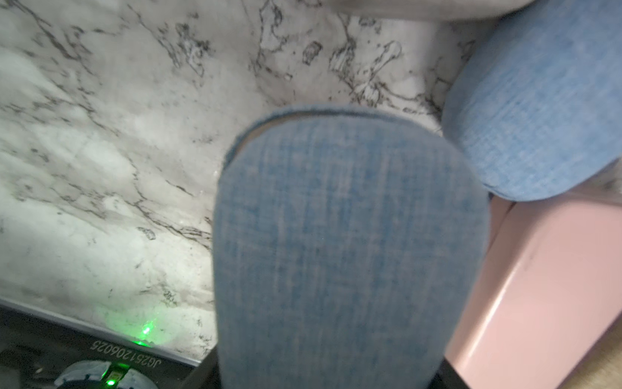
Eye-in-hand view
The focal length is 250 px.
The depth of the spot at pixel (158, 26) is 100 millimeters.
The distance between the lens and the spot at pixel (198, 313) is 160 millimeters.
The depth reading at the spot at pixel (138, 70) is 106 millimeters.
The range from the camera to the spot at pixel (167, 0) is 97 millimeters.
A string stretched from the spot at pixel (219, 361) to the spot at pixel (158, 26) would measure 114 millimeters.
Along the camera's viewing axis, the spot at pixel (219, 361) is 61 millimeters out.
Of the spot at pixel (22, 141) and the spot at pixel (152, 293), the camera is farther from the spot at pixel (152, 293).
